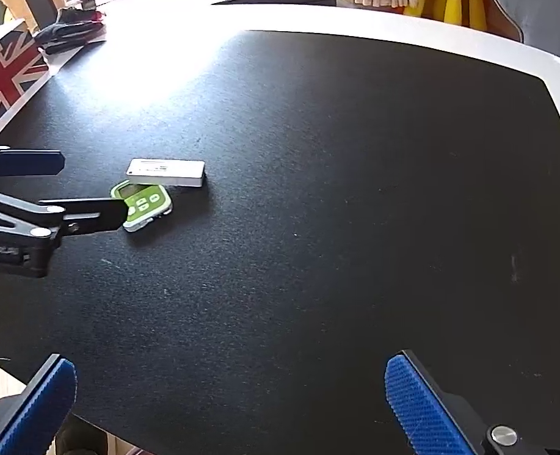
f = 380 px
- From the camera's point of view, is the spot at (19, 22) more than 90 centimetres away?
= no
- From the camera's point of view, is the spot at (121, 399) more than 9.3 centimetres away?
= yes
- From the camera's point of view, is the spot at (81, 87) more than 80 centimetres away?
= no
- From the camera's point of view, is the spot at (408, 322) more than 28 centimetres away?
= no
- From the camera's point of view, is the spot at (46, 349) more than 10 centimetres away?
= yes
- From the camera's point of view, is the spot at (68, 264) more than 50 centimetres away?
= no
